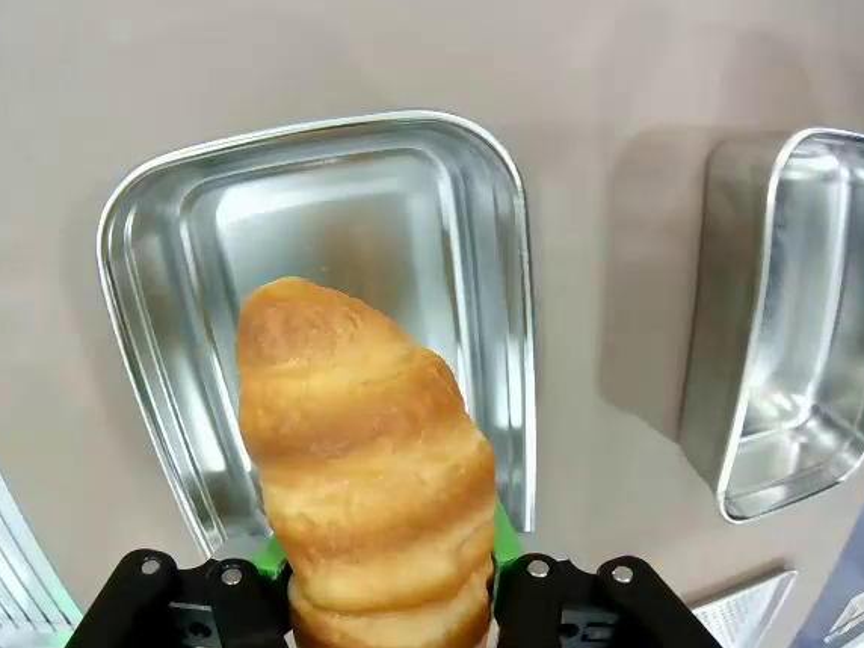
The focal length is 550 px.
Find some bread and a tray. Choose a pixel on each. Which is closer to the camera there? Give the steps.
Bread: pixel (375, 462), depth ~ 9.5 cm
Tray: pixel (394, 209), depth ~ 20.1 cm
Comparison: 9.5 < 20.1
Closer to the camera: bread
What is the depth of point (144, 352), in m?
0.16
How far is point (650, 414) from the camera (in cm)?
25.5
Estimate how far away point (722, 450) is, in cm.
20.7
